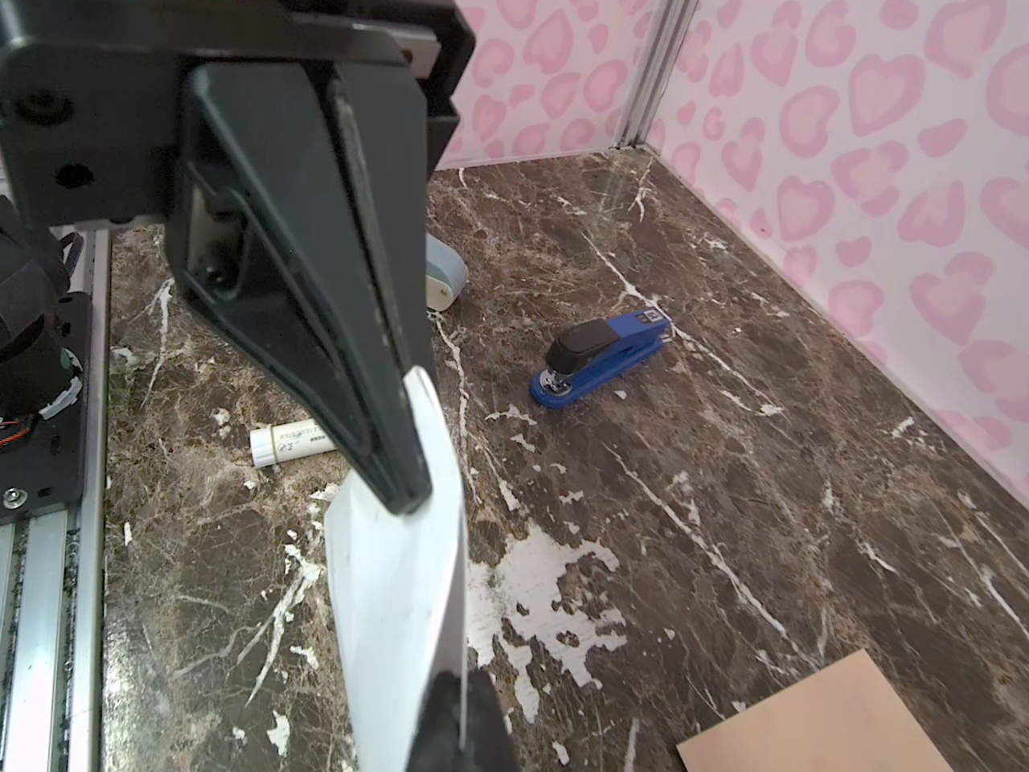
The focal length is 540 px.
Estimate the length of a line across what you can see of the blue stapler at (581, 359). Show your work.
Real span ~ 14.7 cm
Edge pixels: (529, 389), (662, 313)
Span in pixels = sqrt((662 - 529)**2 + (389 - 313)**2) = 153 px
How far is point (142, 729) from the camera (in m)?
0.295
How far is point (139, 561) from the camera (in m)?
0.350
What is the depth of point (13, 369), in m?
0.359
